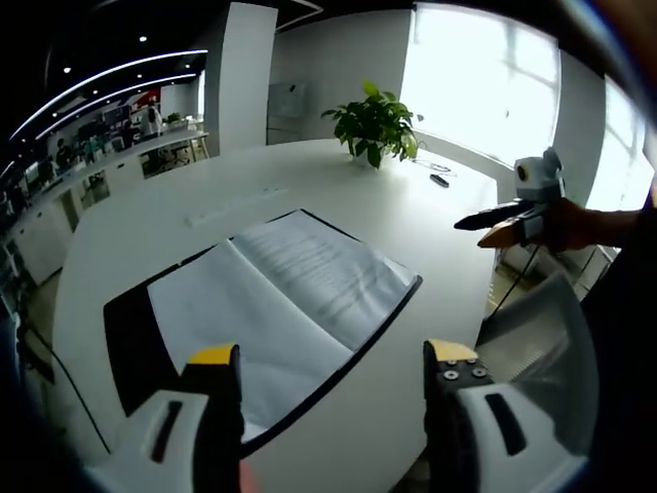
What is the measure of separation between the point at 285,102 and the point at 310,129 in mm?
663

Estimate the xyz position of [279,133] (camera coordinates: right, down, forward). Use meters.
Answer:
(-0.870, -1.924, 3.231)

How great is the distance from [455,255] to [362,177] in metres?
0.459

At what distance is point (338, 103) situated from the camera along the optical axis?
94.84 inches

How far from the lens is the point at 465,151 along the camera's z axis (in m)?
1.768

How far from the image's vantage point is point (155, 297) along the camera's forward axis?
25.5 cm

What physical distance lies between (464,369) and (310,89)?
132.96 inches

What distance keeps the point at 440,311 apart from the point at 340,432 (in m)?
0.233

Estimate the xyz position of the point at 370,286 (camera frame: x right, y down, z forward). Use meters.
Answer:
(0.059, 0.059, 0.320)

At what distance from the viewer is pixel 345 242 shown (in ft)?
1.336

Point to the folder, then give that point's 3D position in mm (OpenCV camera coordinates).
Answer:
[278, 298], at (-72, 71, 286)

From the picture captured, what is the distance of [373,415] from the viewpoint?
0.178 m

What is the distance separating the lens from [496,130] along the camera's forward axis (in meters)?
1.488

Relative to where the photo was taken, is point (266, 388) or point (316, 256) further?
point (316, 256)

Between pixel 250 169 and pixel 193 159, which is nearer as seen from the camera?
pixel 250 169

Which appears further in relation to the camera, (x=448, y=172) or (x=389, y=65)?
(x=389, y=65)

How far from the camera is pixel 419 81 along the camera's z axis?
174.1cm

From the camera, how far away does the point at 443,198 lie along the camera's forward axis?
70.3 centimetres
